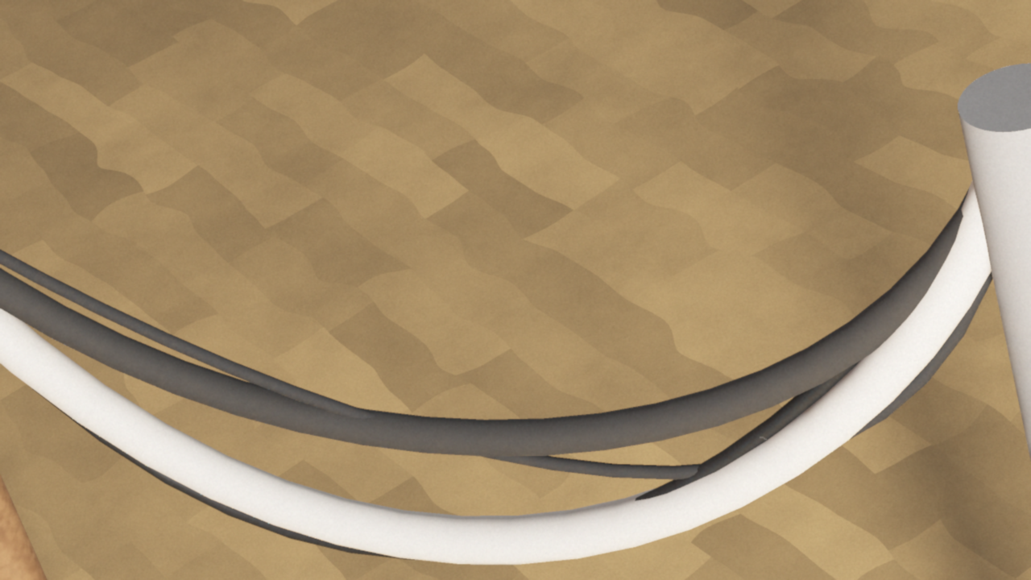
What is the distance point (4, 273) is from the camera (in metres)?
0.820

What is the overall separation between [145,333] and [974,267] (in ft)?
0.732

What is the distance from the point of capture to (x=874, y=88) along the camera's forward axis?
1.385 m

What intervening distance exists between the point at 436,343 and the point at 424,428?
0.520 meters

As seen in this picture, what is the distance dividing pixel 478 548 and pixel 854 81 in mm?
622

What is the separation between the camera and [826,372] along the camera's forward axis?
2.405 feet

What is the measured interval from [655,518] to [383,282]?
58.9cm

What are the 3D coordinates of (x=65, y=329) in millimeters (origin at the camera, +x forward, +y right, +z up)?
(818, -113, -10)

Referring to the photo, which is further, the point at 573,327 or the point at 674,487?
the point at 573,327

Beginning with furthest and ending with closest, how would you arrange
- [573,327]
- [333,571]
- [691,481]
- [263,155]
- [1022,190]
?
[263,155] > [573,327] > [333,571] > [691,481] > [1022,190]

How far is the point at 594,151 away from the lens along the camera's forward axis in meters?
1.400

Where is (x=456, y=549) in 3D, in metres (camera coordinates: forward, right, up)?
(0.814, -0.015, -0.065)

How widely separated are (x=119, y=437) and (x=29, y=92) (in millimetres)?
759

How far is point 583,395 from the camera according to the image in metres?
1.262

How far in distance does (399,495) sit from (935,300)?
0.557 meters

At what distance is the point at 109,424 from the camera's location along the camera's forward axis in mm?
832

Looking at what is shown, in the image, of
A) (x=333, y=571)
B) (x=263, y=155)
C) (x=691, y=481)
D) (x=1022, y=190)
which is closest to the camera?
(x=1022, y=190)

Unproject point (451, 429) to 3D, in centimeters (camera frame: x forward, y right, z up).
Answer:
(79.2, -1.6, -3.4)

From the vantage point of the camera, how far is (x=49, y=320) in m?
0.818

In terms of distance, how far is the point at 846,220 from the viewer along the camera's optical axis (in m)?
1.312

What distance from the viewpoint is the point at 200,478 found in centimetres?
83.2

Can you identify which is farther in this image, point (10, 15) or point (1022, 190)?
point (10, 15)
